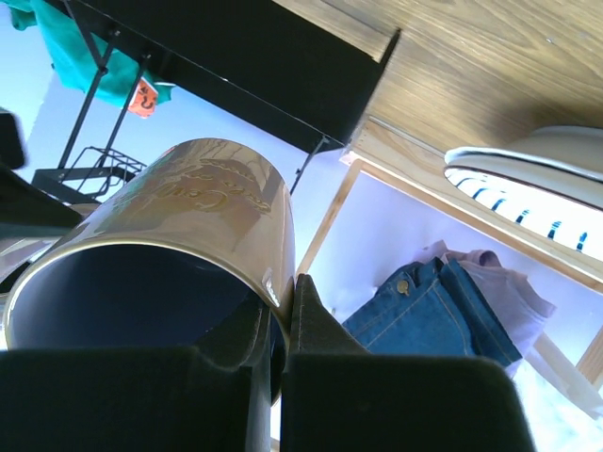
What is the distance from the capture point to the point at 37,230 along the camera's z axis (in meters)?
0.155

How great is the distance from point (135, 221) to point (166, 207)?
0.034 feet

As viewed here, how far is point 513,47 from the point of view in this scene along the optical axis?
0.183 m

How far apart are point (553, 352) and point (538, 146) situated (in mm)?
571

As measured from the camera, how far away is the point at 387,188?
72.0cm

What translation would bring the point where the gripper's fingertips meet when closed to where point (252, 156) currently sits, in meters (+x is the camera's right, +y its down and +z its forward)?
(-0.015, -0.050, 0.005)

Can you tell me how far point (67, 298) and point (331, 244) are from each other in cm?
62.3

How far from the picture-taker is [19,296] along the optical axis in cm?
10.3

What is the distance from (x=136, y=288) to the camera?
15.7 centimetres

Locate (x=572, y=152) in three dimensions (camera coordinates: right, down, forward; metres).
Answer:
(0.141, -0.041, 0.191)

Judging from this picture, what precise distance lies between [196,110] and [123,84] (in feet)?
0.603

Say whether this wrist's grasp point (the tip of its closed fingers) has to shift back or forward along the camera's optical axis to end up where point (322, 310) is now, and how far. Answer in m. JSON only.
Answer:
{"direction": "back", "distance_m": 0.050}

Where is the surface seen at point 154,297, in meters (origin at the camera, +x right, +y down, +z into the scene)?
(-0.065, 0.029, 0.160)

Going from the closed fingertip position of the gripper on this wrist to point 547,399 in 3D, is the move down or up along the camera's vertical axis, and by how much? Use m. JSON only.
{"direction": "down", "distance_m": 0.241}

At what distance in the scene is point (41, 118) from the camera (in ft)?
2.287

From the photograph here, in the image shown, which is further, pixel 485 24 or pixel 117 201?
pixel 485 24

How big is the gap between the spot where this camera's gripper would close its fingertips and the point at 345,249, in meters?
0.594

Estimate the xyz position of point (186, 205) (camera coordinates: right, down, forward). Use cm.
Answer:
(-3.5, -0.7, 11.1)

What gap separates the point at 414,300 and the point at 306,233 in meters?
0.259

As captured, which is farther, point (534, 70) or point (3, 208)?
point (534, 70)

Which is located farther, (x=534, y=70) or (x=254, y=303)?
(x=534, y=70)

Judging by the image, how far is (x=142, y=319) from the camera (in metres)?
0.153

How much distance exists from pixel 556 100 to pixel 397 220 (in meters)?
0.522

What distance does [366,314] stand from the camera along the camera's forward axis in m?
0.638

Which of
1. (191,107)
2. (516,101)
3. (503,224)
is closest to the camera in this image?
(516,101)

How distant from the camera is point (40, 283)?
112 mm

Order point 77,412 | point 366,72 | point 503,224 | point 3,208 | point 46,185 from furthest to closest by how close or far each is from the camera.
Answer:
point 503,224 > point 46,185 > point 366,72 > point 3,208 > point 77,412
